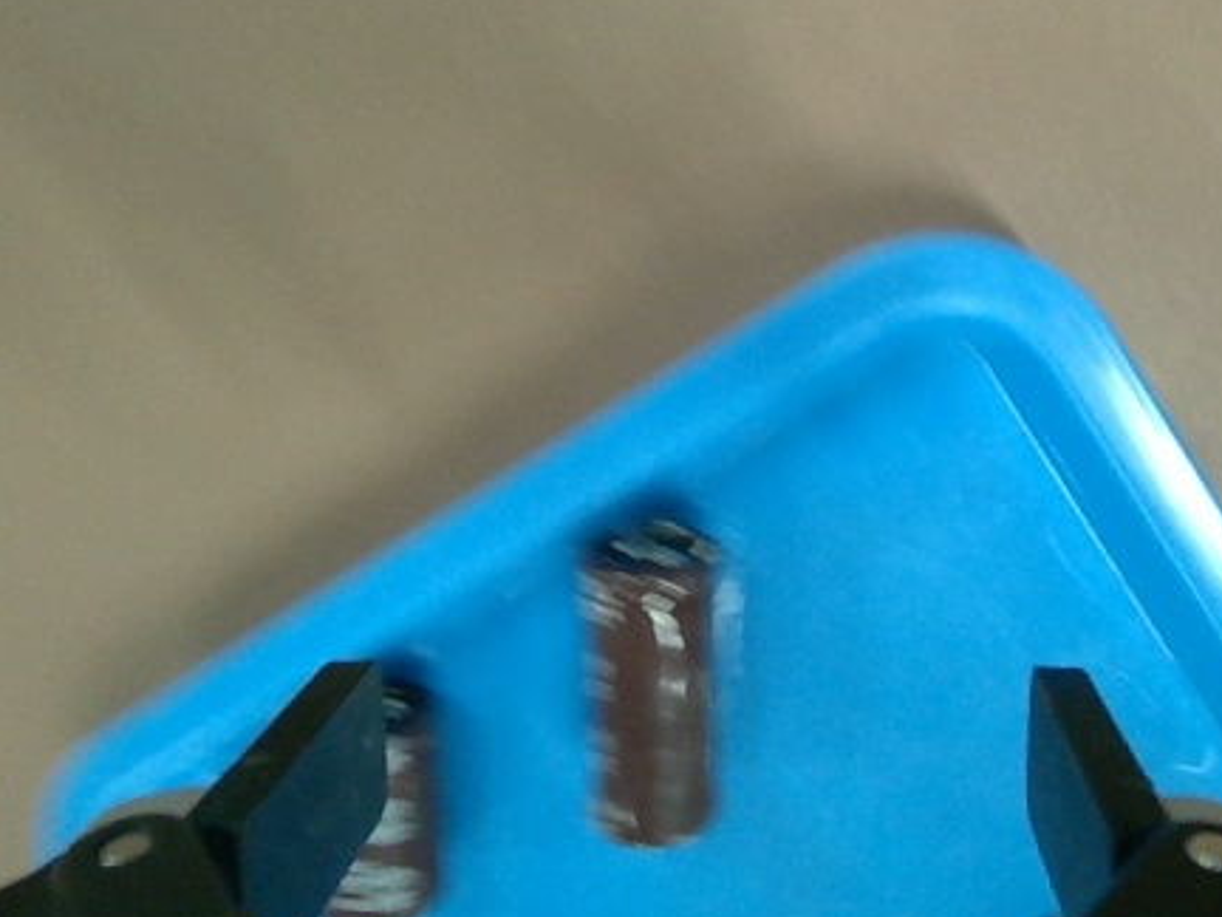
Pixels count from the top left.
[request] What does the electrolytic capacitor @ (657, 680) measure lengthwise? (in cm) No need to be exact. Just the number.
[reply] 7
[request] Camera-to-electrolytic capacitor @ (657, 680) range? (in cm) No need to be exact. Just the number.
[reply] 22
[request] Does the electrolytic capacitor @ (657, 680) measure less than 5 cm from side to side? Return a boolean.
[reply] True
